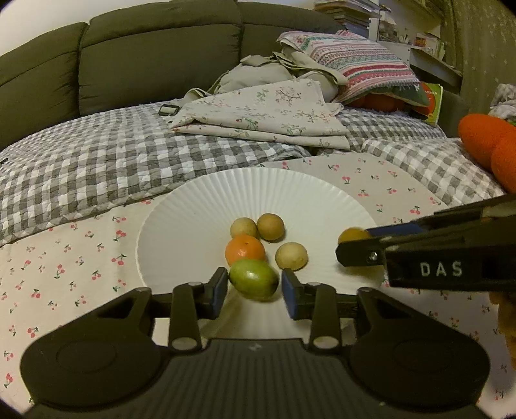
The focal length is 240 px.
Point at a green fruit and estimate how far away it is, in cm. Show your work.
Pixel: (253, 278)
Edge pixels: (250, 298), (256, 259)
Apparent size = √((256 − 250)² + (298 − 259)²) = 39 px
True size ≈ 2.8 cm
Distance = focal length × true size / apparent size = 240 × 2.8 / 39 = 17.2 cm
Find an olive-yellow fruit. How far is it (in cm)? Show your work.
Pixel: (271, 227)
Edge pixels: (267, 213), (274, 240)
Apparent size = √((274 − 267)² + (240 − 213)²) = 28 px
True size ≈ 2.8 cm
Distance = focal length × true size / apparent size = 240 × 2.8 / 28 = 24.0 cm
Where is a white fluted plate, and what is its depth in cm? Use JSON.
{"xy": [183, 238], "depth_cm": 21.5}
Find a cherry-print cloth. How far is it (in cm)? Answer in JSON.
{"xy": [60, 272], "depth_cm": 19.3}
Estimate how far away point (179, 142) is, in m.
0.34
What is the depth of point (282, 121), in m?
0.42
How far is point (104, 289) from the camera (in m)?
0.18
